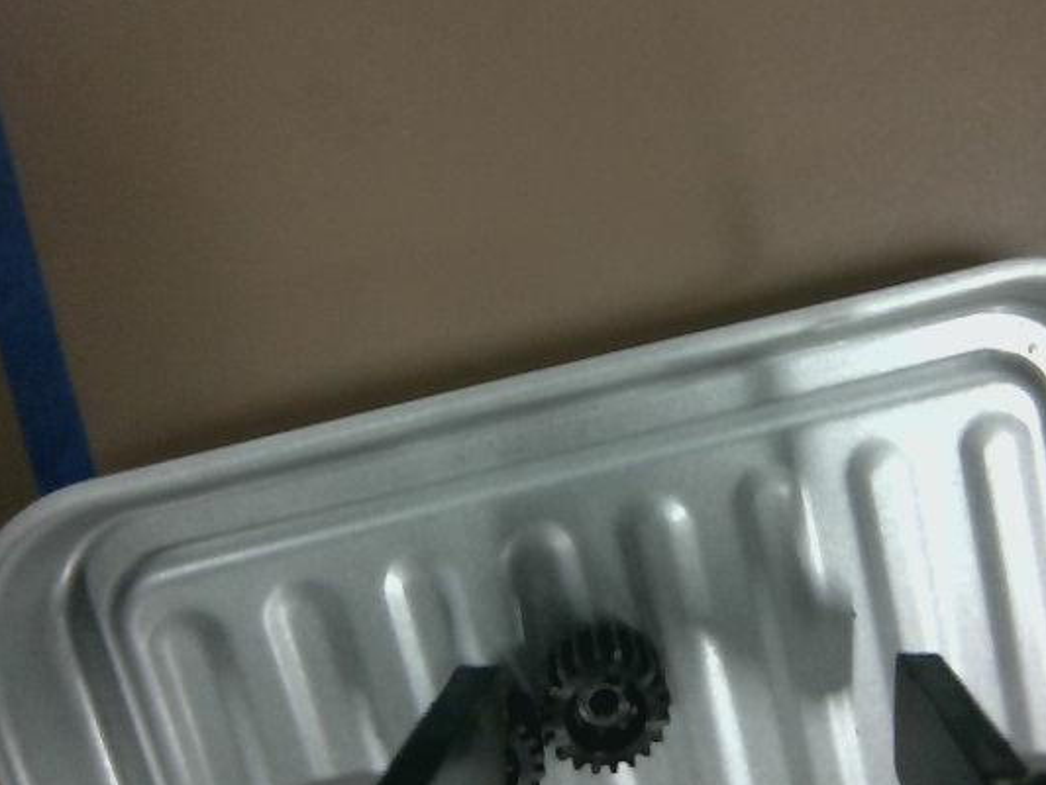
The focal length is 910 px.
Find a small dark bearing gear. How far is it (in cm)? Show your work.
Location: (607, 713)
Opposite edges: (607, 623), (607, 766)
Size in the image = 766 - 623 = 143 px
Physical size ~ 2.3 cm
Distance from the camera = focal length * physical size / size in the image = 910 * 2.3 / 143 = 14.6 cm
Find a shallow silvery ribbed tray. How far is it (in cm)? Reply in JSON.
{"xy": [950, 466], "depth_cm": 15.7}
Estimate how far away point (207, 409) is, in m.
0.152
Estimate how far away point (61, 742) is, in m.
0.149
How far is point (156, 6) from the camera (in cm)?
14.4
